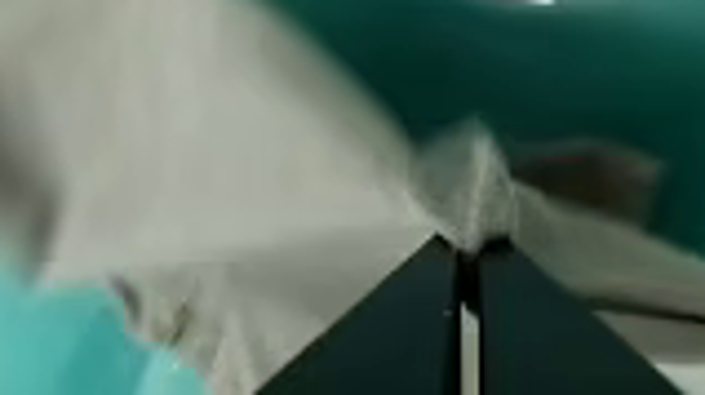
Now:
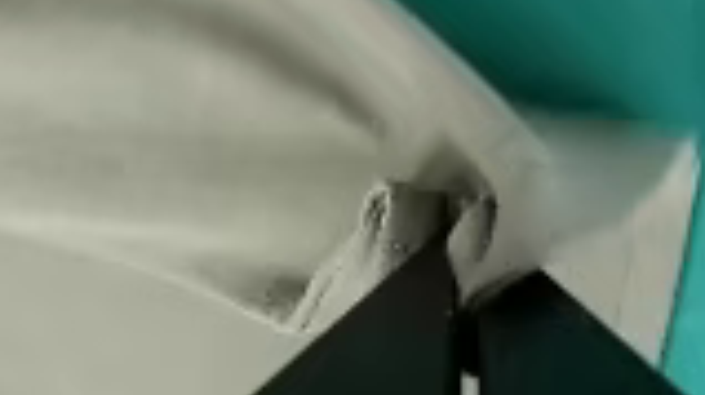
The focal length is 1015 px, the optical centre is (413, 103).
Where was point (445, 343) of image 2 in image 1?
on the gripper
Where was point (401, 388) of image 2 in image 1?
on the gripper
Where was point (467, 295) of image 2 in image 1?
on the gripper
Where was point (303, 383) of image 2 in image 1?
on the gripper
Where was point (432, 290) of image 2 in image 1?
on the gripper
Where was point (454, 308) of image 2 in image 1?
on the gripper
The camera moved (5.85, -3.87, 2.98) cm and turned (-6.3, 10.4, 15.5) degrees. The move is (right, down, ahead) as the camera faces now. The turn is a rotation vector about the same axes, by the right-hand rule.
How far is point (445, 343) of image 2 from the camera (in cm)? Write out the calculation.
In image 1: it moves with the camera, so can't triangulate
Depth ~ 12.2 cm
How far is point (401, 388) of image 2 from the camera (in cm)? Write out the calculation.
In image 1: it moves with the camera, so can't triangulate
Depth ~ 10.9 cm
